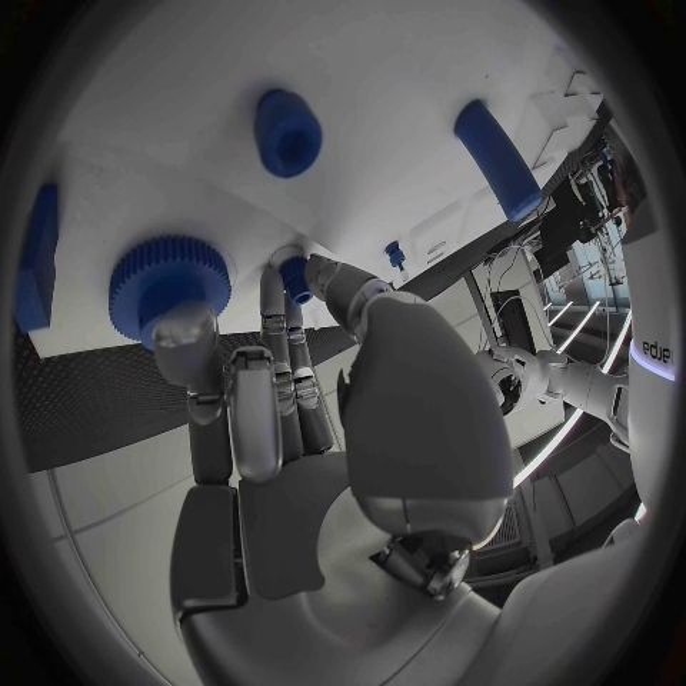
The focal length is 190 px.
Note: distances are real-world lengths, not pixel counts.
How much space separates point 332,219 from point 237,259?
54 mm

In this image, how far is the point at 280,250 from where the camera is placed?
10.5 cm

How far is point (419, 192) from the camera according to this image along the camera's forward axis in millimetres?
105

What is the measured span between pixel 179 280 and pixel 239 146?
0.049 meters

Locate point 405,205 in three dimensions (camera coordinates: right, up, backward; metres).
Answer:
(0.047, 0.075, -0.115)

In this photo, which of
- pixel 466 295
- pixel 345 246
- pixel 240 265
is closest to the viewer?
pixel 240 265

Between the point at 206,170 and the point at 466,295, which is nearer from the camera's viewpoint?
the point at 206,170

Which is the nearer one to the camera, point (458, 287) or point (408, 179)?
point (408, 179)

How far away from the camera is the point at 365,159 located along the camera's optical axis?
0.220 ft

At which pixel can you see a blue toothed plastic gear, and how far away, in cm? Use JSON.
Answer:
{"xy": [167, 279], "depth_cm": 5.9}

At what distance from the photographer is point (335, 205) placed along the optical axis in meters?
0.088

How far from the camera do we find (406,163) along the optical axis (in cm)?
7.6

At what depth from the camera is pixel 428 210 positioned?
13.4cm

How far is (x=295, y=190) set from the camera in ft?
0.228

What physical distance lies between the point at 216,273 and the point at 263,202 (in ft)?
0.109

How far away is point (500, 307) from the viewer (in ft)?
2.376

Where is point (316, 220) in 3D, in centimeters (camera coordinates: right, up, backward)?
(-1.0, 5.1, -9.3)

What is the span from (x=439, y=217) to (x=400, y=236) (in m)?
0.038
